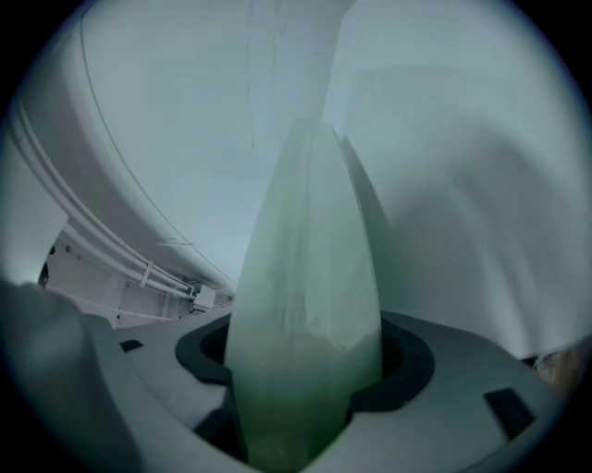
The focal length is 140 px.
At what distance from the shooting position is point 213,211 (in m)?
1.038

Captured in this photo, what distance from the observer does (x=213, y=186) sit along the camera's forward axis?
827 mm

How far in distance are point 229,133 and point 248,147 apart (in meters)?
0.117

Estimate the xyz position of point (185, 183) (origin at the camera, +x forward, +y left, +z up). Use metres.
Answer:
(0.783, 0.774, 0.366)

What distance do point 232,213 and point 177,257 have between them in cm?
186.6

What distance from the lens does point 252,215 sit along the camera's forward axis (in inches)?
43.16

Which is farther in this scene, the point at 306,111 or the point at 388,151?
the point at 306,111

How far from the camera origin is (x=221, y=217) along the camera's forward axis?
1.112 m

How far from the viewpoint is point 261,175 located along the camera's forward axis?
786mm

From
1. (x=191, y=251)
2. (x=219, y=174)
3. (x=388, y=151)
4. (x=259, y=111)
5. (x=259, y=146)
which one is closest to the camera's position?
(x=388, y=151)

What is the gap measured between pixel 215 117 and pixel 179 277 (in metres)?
3.818

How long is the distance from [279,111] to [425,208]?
675mm

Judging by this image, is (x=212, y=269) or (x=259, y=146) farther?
(x=212, y=269)

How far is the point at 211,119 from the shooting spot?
0.482 m

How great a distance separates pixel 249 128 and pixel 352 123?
1.800 feet

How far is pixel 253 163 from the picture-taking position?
714 millimetres

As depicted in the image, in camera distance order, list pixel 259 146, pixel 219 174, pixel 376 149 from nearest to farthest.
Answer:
pixel 376 149, pixel 259 146, pixel 219 174

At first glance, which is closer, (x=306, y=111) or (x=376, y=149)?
(x=376, y=149)

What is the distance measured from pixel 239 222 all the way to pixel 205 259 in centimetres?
127.9

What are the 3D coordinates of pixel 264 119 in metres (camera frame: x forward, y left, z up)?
(0.516, 0.149, 0.528)

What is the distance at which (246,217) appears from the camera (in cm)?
111.5

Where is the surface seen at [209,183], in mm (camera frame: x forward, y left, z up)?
(804, 579, 349)

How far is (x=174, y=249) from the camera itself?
67.56 inches
